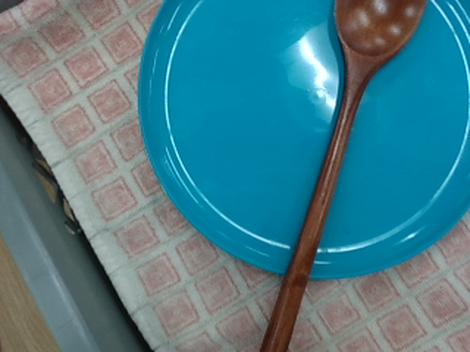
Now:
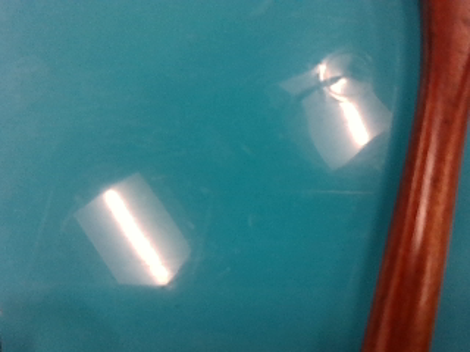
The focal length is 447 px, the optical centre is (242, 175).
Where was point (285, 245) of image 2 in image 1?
[292, 155]
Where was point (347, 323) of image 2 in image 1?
[311, 181]
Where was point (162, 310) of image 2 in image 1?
[248, 174]
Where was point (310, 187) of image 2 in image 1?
[302, 135]
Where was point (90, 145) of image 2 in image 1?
[223, 115]
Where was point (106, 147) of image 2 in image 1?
[229, 116]
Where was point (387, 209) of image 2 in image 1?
[328, 144]
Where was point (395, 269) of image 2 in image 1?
[327, 162]
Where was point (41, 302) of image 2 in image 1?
[206, 169]
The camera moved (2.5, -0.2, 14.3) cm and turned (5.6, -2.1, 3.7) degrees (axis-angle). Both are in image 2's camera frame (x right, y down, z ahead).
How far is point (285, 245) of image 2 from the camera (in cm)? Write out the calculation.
Same point in image 1: (292, 155)
Lens distortion: small
Without the rotation = (292, 155) rotated by (-5.6, 2.1, -3.7) degrees = (309, 195)
Shift in y = 195 − 245 = -50 px
Pixels from centre = 195 − 175 = 20 px
Depth = (focal length × move down − pixels from centre × move ahead) ÷ shift = (447 × (-0.2) − 20 × 14.3) ÷ (-50) = (-89.4 − 286) ÷ (-50) = -375.4 ÷ (-50) = 7.5 cm
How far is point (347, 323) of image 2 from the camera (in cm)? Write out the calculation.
Same point in image 1: (311, 181)
Lens distortion: small
Without the rotation = (311, 181) rotated by (-5.6, 2.1, -3.7) degrees = (330, 220)
Shift in y = 220 − 323 = -103 px
Pixels from centre = 220 − 175 = 45 px
Depth = (focal length × move down − pixels from centre × move ahead) ÷ shift = (447 × (-0.2) − 45 × 14.3) ÷ (-103) = (-89.4 − 643.5) ÷ (-103) = -732.9 ÷ (-103) = 7.1 cm
